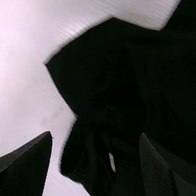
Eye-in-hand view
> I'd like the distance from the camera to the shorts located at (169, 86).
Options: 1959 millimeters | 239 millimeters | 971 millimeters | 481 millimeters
239 millimeters
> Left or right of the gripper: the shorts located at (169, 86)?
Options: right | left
right
